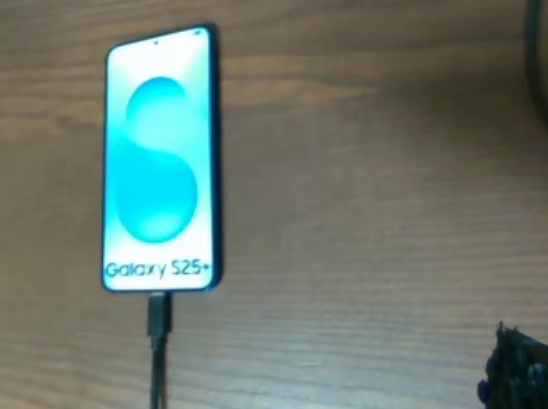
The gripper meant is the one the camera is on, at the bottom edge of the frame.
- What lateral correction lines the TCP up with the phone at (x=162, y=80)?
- It comes to 2.3 cm to the left.
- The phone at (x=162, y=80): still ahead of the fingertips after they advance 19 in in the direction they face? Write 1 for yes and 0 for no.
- 0
